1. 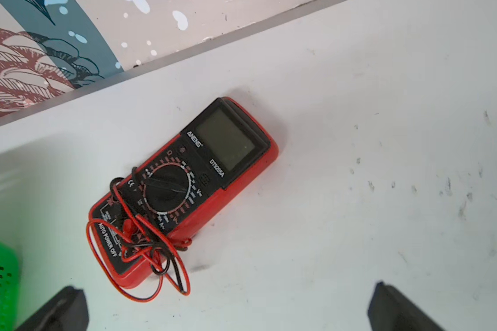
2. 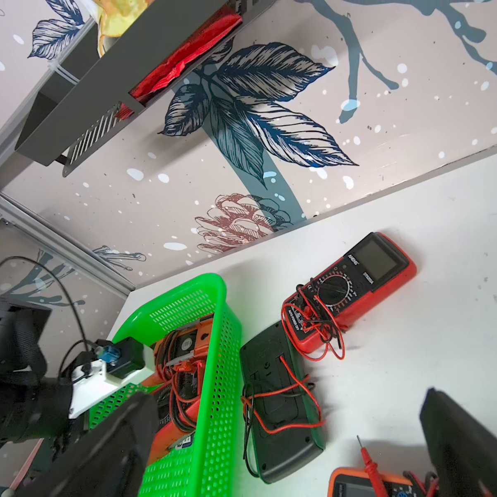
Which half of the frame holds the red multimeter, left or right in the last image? right
